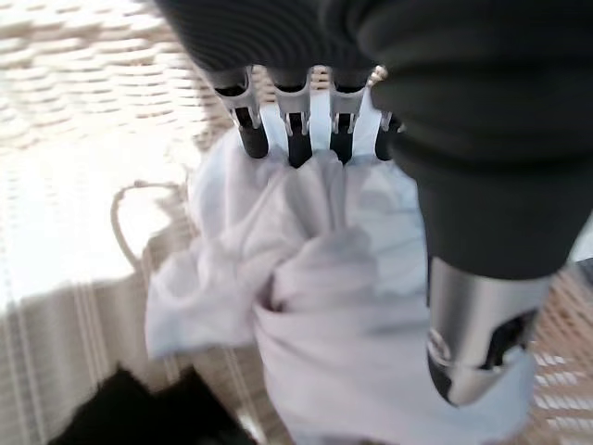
### Let me know the depth of the spot at (298,275). Measure in mm. Leave out the unit.
145

### How far does the spot at (518,340) sit from the spot at (242,44) in mm? Leave out the unit.
101

### Could you estimate how far the spot at (242,44) is from the camera in mm? Leave out the unit.
74

### Which is farther away in this picture, the spot at (475,266) or the spot at (364,86)?
spot at (364,86)

### Distance of the spot at (170,277) from the lens in mm? Leave out the unit.
162

